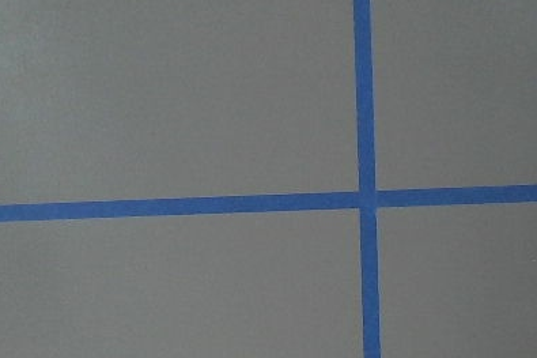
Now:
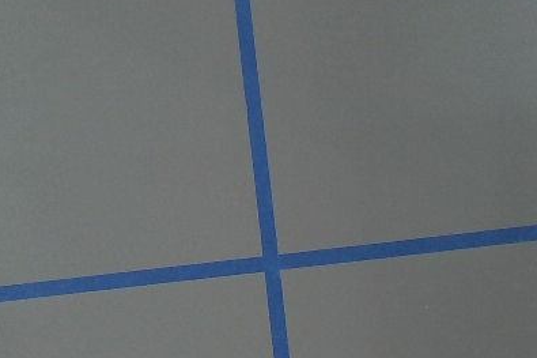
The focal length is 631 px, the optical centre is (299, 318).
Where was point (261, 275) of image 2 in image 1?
[355, 212]
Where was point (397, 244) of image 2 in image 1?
[507, 189]
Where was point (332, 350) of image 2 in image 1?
[425, 299]
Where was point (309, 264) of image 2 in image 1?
[408, 204]
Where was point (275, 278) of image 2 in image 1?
[370, 216]
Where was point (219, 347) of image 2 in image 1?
[304, 286]
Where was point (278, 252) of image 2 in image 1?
[375, 188]
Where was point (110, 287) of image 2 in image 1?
[193, 213]
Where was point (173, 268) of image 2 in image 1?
[261, 197]
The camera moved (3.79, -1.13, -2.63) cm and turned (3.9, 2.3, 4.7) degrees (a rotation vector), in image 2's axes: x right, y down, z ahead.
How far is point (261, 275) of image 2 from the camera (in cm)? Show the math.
Same point in image 1: (355, 212)
Lens distortion: small
Without the rotation = (355, 212) rotated by (-3.9, -2.3, -4.7) degrees = (322, 253)
Parallax in x = 322 − 261 = 61 px
Pixels from centre = 322 − 299 = 23 px
Depth = (focal length × move right − pixels from centre × move ahead) ÷ parallax = (631 × 3.79 − 23 × (-2.63)) ÷ 61 = (2391.49 − (-60.49)) ÷ 61 = 2451.98 ÷ 61 = 40.2 cm
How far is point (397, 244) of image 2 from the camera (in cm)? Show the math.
Same point in image 1: (507, 189)
Lens distortion: small
Without the rotation = (507, 189) rotated by (-3.9, -2.3, -4.7) degrees = (468, 219)
Parallax in x = 468 − 397 = 71 px
Pixels from centre = 468 − 299 = 169 px
Depth = (focal length × move right − pixels from centre × move ahead) ÷ parallax = (631 × 3.79 − 169 × (-2.63)) ÷ 71 = (2391.49 − (-444.47)) ÷ 71 = 2835.96 ÷ 71 = 39.9 cm
